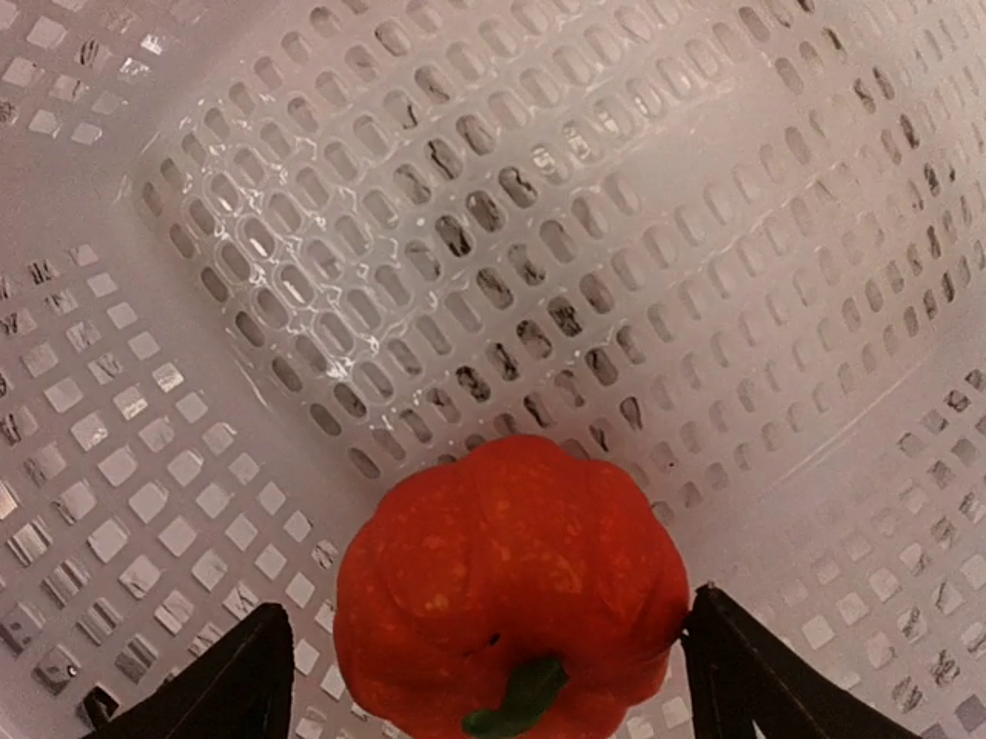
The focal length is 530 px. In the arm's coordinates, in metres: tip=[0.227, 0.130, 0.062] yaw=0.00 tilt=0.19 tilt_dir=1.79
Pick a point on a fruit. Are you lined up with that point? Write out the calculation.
Fruit: pixel (509, 585)
Going straight down, the gripper lands at: (486, 633)
Gap right in the image ≈ 0.004 m
Gap up in the image ≈ 0.019 m
Image right, in the arm's axes = (cos(yaw), sin(yaw)) = (cos(0.00), sin(0.00)) = (1.000, 0.000)
Image up, in the arm's axes = (-sin(yaw), cos(yaw)) = (0.000, 1.000)
Move = gap right * image right + gap up * image up = 0.004 * (1.000, 0.000) + 0.019 * (0.000, 1.000) = (0.004, 0.019) m
Target = tip + move = (0.227, 0.130) + (0.004, 0.019) = (0.231, 0.149) m
Length of the move = sqrt(0.004^2 + 0.019^2) = 0.019 m
Lined up (within 0.02 m)? 0.019 < 0.02, so yes
